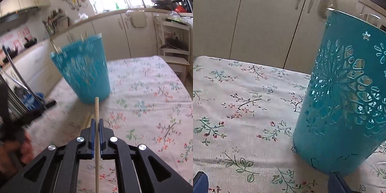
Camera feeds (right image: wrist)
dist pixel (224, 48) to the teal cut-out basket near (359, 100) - 114 centimeters
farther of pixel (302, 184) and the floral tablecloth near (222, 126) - The floral tablecloth near (222, 126)
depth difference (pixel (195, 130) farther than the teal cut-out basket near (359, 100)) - 4 centimeters
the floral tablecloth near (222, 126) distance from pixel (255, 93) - 10 centimeters
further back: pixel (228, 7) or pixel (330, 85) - Pixel (228, 7)
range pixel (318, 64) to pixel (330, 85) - 3 centimeters
